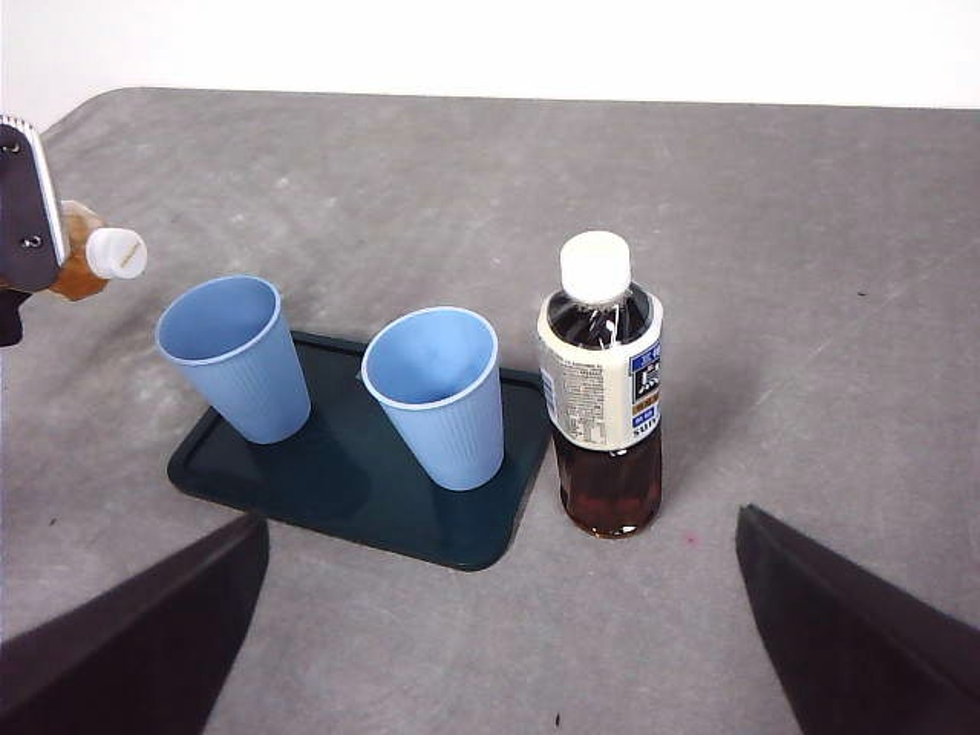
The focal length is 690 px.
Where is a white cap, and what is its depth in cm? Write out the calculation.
Position in the image: (593, 256)
Edge pixels: (595, 231), (595, 302)
Size in pixels = 302 - 231 = 71 px
Real size: about 3.1 cm
Distance from the camera = focal length * real size / size in pixels = 690 * 3.1 / 71 = 30.1 cm
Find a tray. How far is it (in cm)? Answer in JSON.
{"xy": [345, 478], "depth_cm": 48.5}
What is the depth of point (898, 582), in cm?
39.3
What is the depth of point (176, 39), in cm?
87.7
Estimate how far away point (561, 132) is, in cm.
75.1
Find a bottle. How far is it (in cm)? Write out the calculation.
Position in the image: (601, 325)
Edge pixels: (544, 384), (659, 384)
Size in pixels = 659 - 544 = 115 px
Real size: about 5.6 cm
Distance from the camera = focal length * real size / size in pixels = 690 * 5.6 / 115 = 33.6 cm
